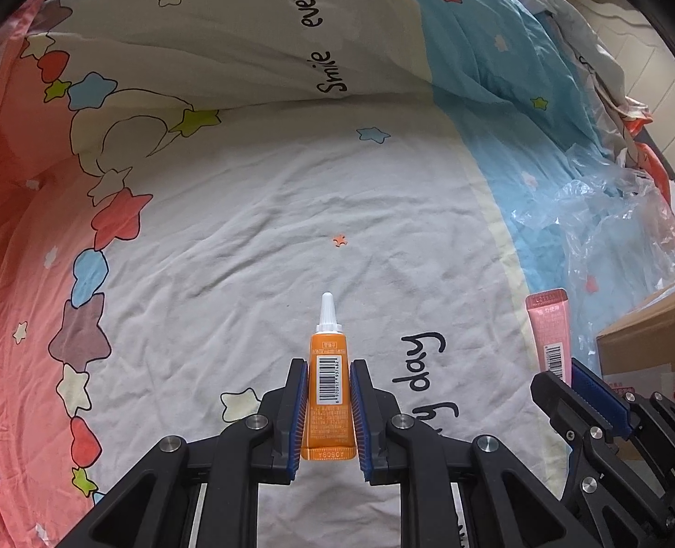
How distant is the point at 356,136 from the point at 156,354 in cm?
27.8

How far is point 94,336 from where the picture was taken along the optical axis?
17.8 cm

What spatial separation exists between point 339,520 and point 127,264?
0.897ft

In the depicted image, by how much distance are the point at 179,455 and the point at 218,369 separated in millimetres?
130

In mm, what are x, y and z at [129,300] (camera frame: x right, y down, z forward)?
(-176, 20, 194)

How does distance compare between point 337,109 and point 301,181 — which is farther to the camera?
point 337,109

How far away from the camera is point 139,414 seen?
0.159 metres

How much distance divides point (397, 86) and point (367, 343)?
297 mm

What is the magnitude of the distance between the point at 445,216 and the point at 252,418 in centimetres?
23.0

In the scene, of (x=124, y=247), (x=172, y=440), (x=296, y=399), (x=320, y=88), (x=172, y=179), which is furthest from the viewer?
(x=320, y=88)

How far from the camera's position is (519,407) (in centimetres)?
17.9

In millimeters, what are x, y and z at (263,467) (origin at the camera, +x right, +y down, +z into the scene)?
(-20, 51, 61)

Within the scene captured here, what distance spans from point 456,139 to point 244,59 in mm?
252

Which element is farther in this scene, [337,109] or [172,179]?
[337,109]

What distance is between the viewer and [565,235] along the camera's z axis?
20.9 cm

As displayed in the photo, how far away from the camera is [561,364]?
10.2 centimetres

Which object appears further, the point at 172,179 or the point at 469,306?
the point at 172,179

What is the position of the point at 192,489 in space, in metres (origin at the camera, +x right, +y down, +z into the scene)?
(-0.042, 0.062, 0.057)

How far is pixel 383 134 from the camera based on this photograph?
11.08 inches

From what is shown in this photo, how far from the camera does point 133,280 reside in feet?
0.662

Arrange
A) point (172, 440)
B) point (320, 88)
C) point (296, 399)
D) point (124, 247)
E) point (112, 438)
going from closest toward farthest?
point (172, 440) < point (296, 399) < point (112, 438) < point (124, 247) < point (320, 88)

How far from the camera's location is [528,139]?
0.308 m

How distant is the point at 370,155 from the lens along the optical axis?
0.266 metres
